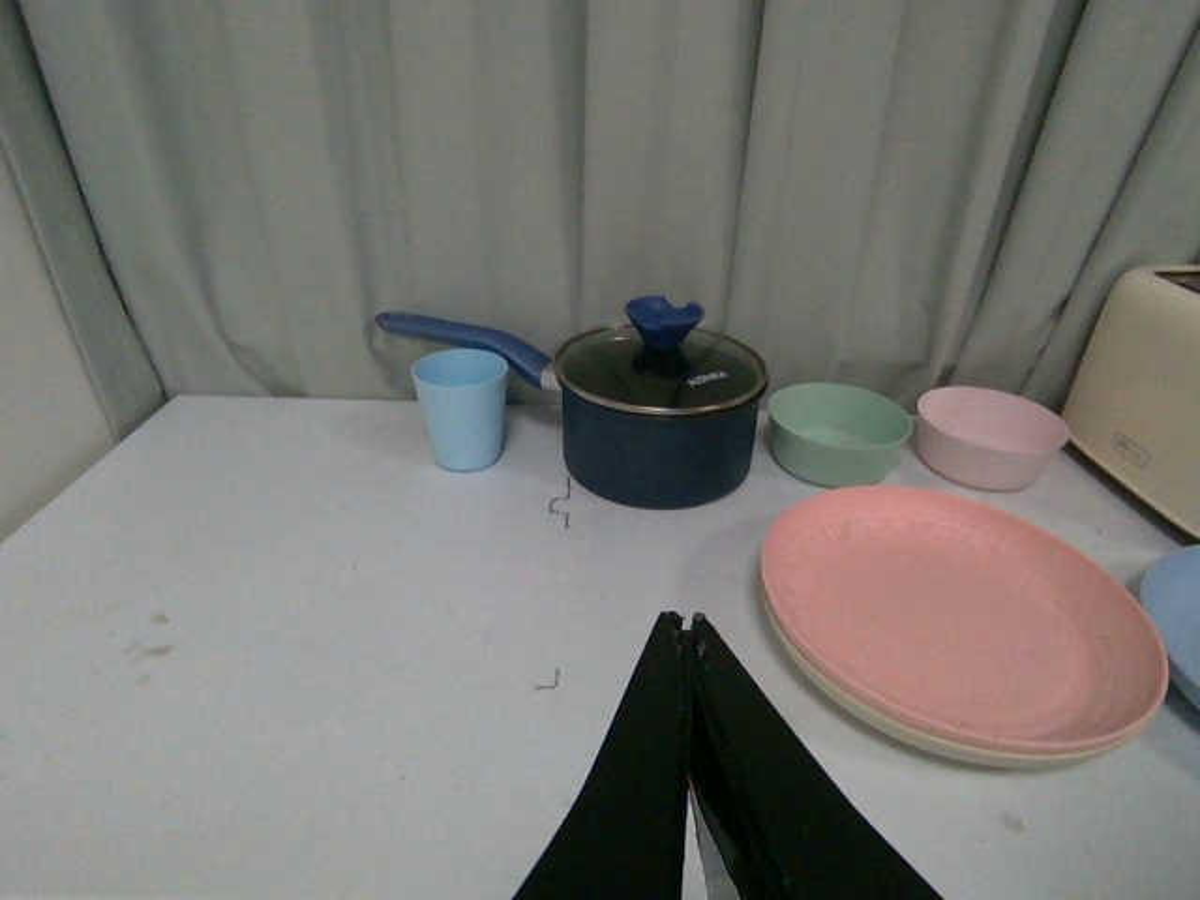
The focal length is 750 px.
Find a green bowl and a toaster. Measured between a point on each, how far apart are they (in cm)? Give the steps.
Green bowl: at (835, 420), depth ≈ 68.8 cm
Toaster: at (1131, 411), depth ≈ 59.5 cm
Difference in the image plane ≈ 21.0 cm
Depth difference = 68.8 − 59.5 = 9.3 cm
Total distance = √(difference in the image plane² + depth difference²) = √(21.0² + 9.3²) = 23.0 cm
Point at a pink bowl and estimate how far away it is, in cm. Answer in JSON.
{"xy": [964, 445], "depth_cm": 59.6}
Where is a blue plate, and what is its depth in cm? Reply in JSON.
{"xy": [1172, 580], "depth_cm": 49.0}
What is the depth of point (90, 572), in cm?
50.6
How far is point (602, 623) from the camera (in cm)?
47.0
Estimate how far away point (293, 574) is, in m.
0.508
